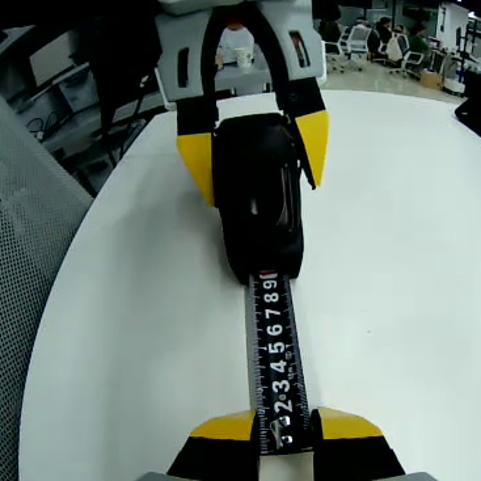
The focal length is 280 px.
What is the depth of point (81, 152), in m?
1.166
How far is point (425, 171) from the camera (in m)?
0.246
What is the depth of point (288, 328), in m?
0.142
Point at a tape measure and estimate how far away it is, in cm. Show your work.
Pixel: (277, 382)
Edges: (250, 366), (301, 358)
Size in pixels = sqrt((301 - 250)^2 + (366 - 358)^2) = 52 px
Real size ≈ 2.5 cm
Depth = focal length * real size / size in pixels = 280 * 2.5 / 52 = 13.5 cm
